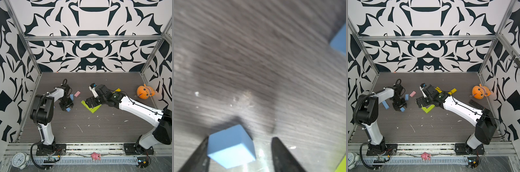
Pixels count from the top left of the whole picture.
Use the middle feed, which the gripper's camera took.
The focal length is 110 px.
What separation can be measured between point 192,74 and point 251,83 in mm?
34

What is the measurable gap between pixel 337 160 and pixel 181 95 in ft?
0.68

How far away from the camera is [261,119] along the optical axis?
0.09 m

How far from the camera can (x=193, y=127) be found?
0.07m

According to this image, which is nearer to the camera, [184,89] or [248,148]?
[184,89]

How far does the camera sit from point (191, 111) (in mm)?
67

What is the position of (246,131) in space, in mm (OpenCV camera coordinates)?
(-12, 36, 93)

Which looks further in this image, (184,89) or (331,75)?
(331,75)

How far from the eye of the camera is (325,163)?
0.558ft

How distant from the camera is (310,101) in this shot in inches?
3.48

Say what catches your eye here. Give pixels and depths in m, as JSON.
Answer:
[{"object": "small light blue cube", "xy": [231, 148], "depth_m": 0.073}]

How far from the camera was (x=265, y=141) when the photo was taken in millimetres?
109

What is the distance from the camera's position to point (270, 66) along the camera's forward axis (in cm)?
6.3

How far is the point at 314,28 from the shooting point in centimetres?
5.7

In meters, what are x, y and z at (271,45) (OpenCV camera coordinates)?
(0.005, -0.019, 0.056)

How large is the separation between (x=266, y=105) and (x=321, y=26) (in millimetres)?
51

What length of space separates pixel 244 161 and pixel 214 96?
0.184ft
